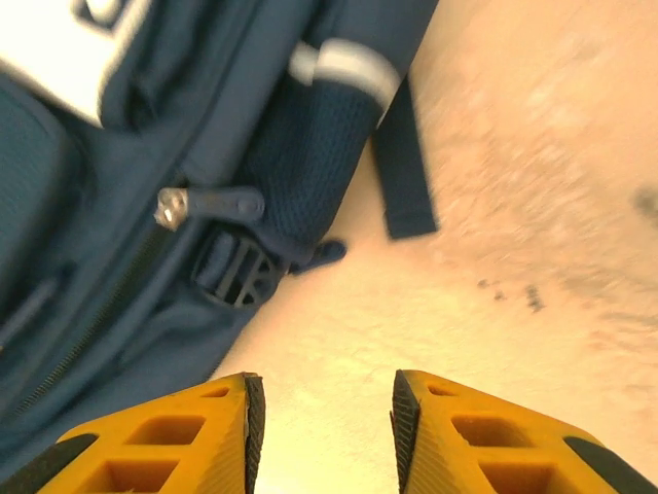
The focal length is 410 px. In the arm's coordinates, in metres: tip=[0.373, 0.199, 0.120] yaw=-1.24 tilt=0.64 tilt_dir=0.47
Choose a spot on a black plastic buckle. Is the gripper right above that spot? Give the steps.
Black plastic buckle: at (234, 273)
Going straight down, the gripper lands at: (353, 349)
Offset right in the image ≈ -0.046 m
Offset up in the image ≈ 0.034 m
Image right, in the arm's axes = (cos(yaw), sin(yaw)) = (cos(-1.24), sin(-1.24)) = (0.325, -0.946)
Image up, in the arm's axes = (-sin(yaw), cos(yaw)) = (0.946, 0.325)
Move = offset right * image right + offset up * image up = -0.046 * (0.325, -0.946) + 0.034 * (0.946, 0.325) = (0.017, 0.055) m
Target = tip + move = (0.373, 0.199) + (0.017, 0.055) = (0.390, 0.254) m
Length of the move = sqrt(0.017^2 + 0.055^2) = 0.058 m
Lined up (within 0.02 m)? 0.058 >= 0.02, so no
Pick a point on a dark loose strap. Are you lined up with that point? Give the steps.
Dark loose strap: at (403, 175)
Going straight down, the gripper lands at: (353, 349)
Offset right in the image ≈ 0.027 m
Offset up in the image ≈ 0.088 m
Image right, in the arm's axes = (cos(yaw), sin(yaw)) = (cos(-1.24), sin(-1.24)) = (0.325, -0.946)
Image up, in the arm's axes = (-sin(yaw), cos(yaw)) = (0.946, 0.325)
Move = offset right * image right + offset up * image up = 0.027 * (0.325, -0.946) + 0.088 * (0.946, 0.325) = (0.092, 0.003) m
Target = tip + move = (0.373, 0.199) + (0.092, 0.003) = (0.465, 0.202) m
Length of the move = sqrt(0.092^2 + 0.003^2) = 0.092 m
Lined up (within 0.02 m)? 0.092 >= 0.02, so no
